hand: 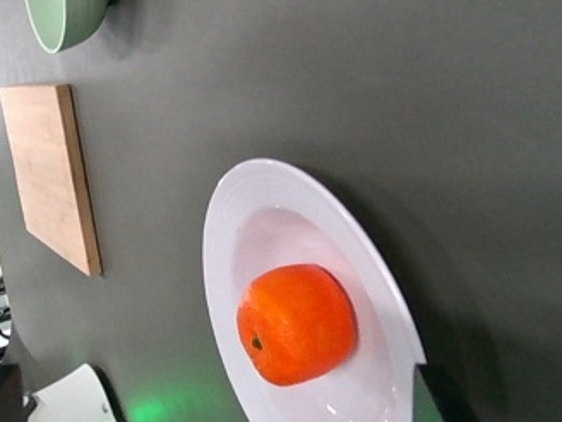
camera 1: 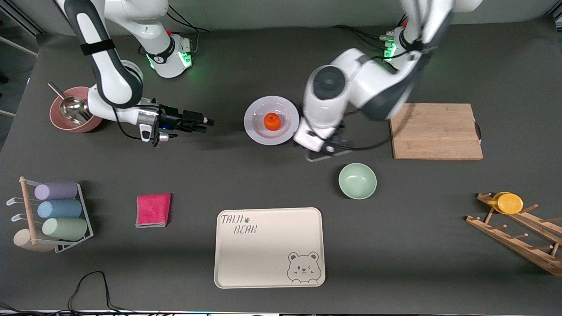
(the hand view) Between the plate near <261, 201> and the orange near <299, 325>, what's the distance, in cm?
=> 8.0
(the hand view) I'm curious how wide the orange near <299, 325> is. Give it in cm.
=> 6.5
